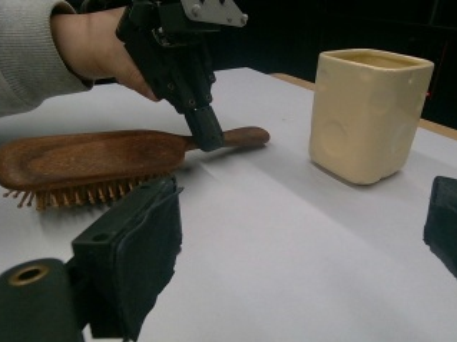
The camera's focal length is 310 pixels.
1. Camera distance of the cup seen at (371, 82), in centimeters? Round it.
Approximately 24 centimeters.
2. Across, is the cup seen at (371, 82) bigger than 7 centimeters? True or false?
True.
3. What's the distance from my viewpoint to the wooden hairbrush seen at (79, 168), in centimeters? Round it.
Approximately 23 centimeters.
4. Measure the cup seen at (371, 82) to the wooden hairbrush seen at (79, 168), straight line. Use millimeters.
Approximately 229 millimeters.
